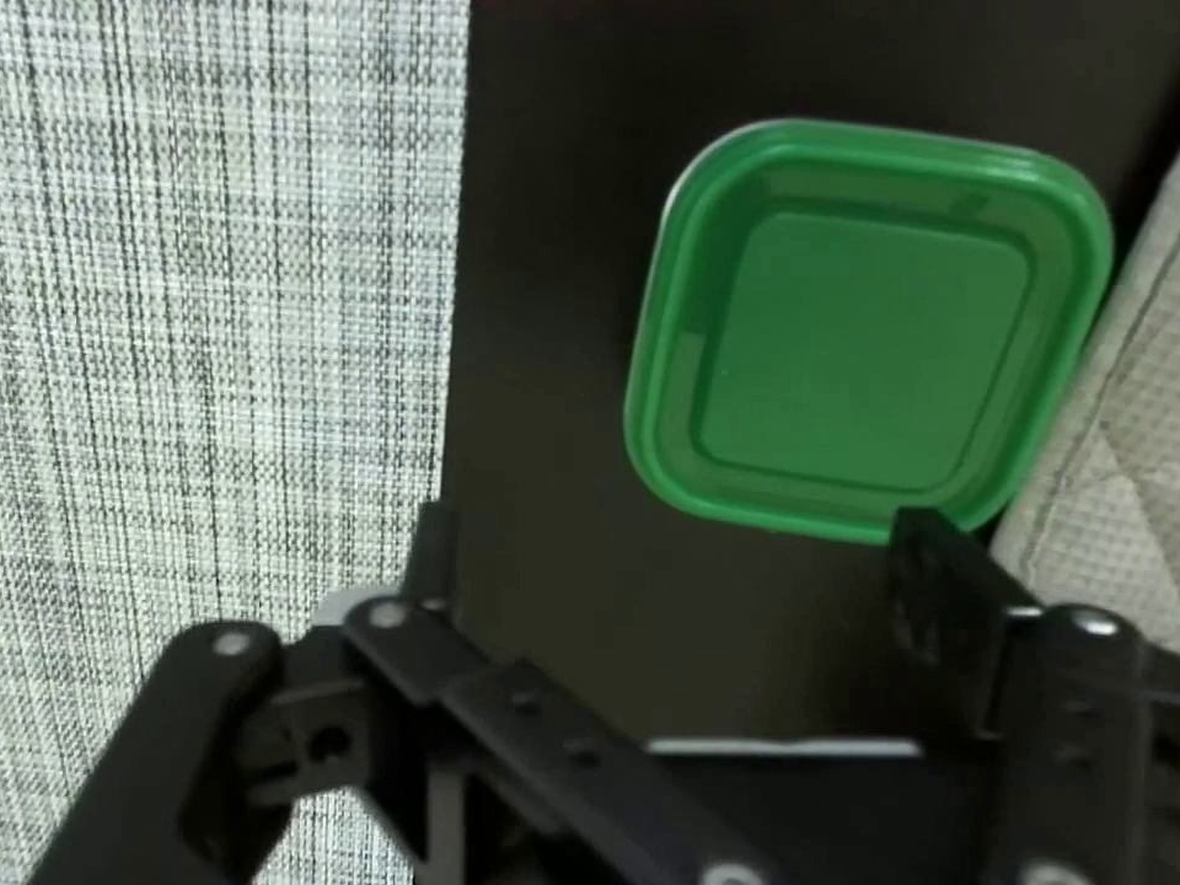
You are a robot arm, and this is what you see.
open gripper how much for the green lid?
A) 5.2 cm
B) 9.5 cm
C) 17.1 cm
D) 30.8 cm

B

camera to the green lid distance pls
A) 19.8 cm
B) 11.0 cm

A

